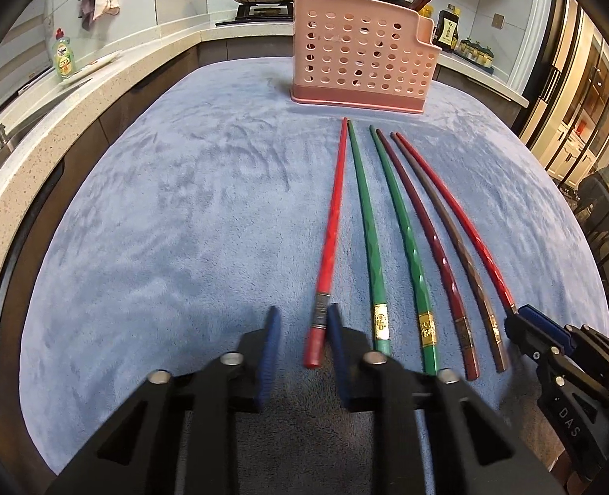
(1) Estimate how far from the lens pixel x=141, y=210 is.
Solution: 15.7 cm
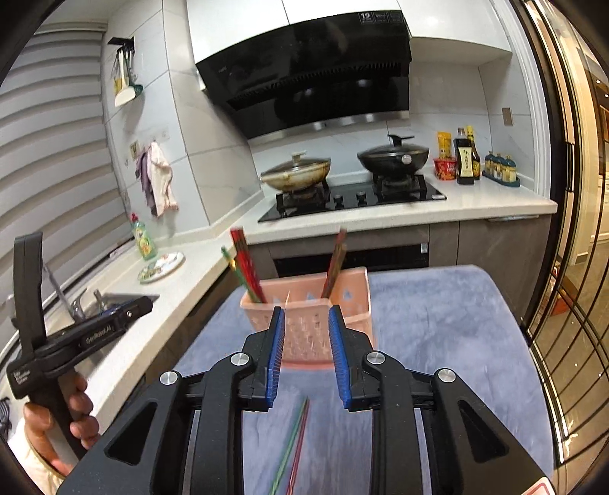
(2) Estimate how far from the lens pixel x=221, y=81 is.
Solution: 78.0 cm
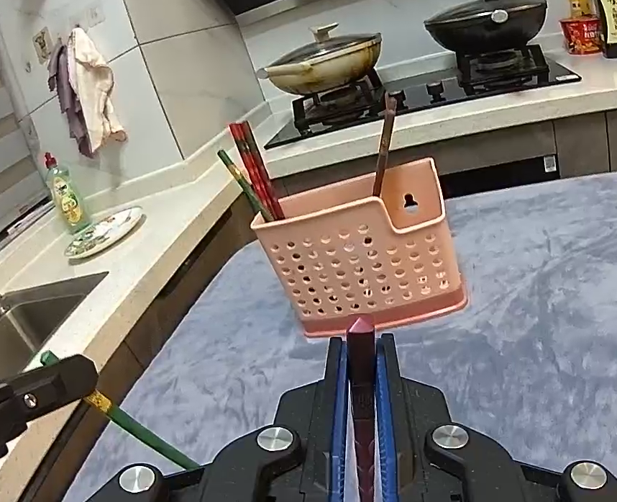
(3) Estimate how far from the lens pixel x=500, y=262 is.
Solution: 47.4 cm
